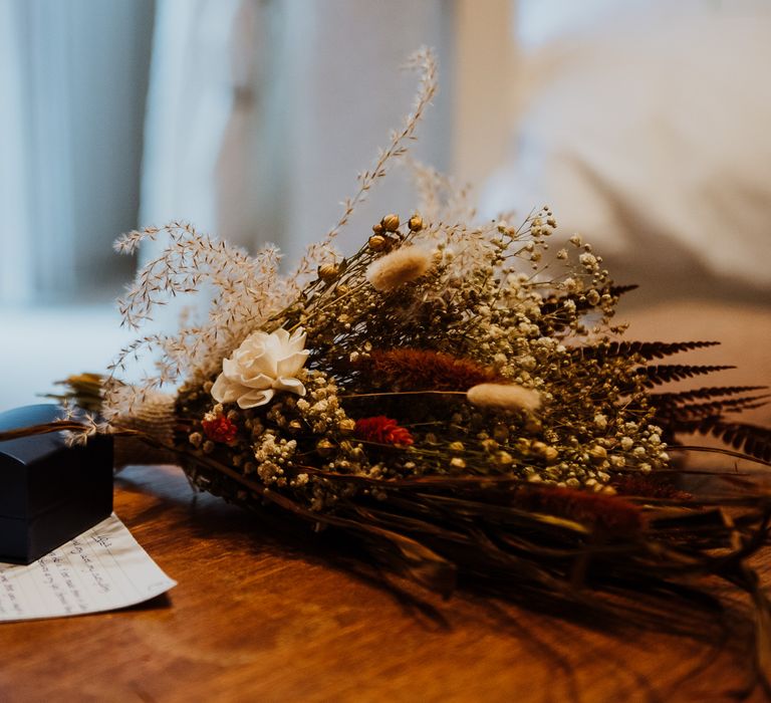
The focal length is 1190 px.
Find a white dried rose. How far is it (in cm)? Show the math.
Position in the image: (262, 369)
Opposite edges: (214, 399), (304, 342)
Span in the image = sqrt((304 - 214)^2 + (399 - 342)^2) = 107 px
Actual span: about 5.2 cm
Distance = focal length * actual span / span in the image = 1190 * 5.2 / 107 = 57.8 cm
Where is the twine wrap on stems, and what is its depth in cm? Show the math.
Position in the image: (152, 429)
Opposite edges: (117, 470), (167, 394)
Span in the image = sqrt((167 - 117)^2 + (470 - 394)^2) = 91 px
Actual span: about 4.8 cm
Distance = focal length * actual span / span in the image = 1190 * 4.8 / 91 = 62.8 cm
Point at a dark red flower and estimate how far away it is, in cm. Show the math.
Position in the image: (425, 371)
Opposite edges: (361, 366), (499, 377)
Span in the image = sqrt((499 - 361)^2 + (377 - 366)^2) = 138 px
Actual span: about 6.5 cm
Distance = focal length * actual span / span in the image = 1190 * 6.5 / 138 = 56.1 cm
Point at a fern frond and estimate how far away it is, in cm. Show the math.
Position in the image: (640, 348)
Opposite edges: (573, 352), (719, 343)
Span in the image = sqrt((719 - 573)^2 + (352 - 343)^2) = 146 px
Actual span: about 7.7 cm
Distance = focal length * actual span / span in the image = 1190 * 7.7 / 146 = 62.8 cm
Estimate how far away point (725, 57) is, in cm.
78.6
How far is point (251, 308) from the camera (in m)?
0.61
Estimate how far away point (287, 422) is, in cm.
58.5
